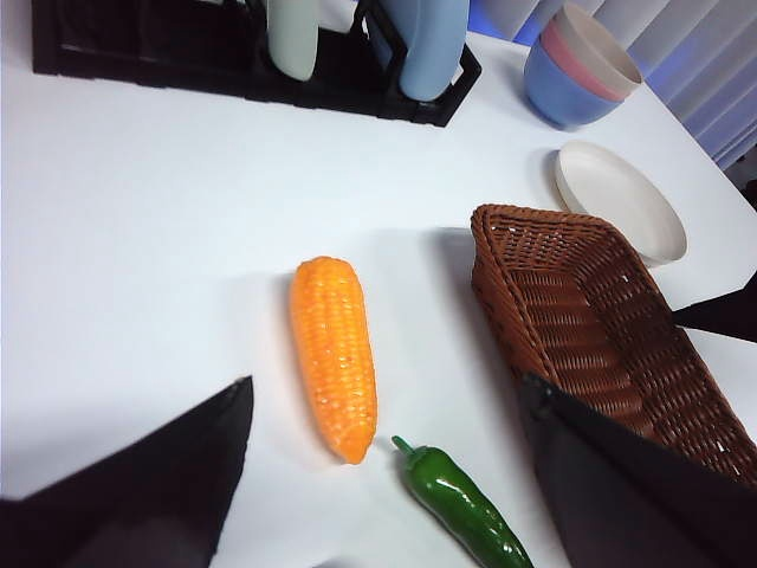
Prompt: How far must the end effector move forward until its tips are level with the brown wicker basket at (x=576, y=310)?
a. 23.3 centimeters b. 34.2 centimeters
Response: b

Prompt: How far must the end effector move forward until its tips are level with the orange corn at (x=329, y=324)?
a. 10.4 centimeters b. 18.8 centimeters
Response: b

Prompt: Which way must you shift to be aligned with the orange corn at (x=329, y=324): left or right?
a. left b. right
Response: a

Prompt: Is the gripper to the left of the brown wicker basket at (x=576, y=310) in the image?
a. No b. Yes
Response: b

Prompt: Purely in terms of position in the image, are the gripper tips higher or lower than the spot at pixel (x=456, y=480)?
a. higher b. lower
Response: a

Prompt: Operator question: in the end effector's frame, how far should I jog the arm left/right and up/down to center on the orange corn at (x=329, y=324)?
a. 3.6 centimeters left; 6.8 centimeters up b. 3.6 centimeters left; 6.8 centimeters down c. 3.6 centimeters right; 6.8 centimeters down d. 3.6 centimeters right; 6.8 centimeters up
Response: b

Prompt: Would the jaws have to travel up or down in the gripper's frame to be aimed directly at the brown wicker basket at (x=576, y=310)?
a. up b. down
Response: b

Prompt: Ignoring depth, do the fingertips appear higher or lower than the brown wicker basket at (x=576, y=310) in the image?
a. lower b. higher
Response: a

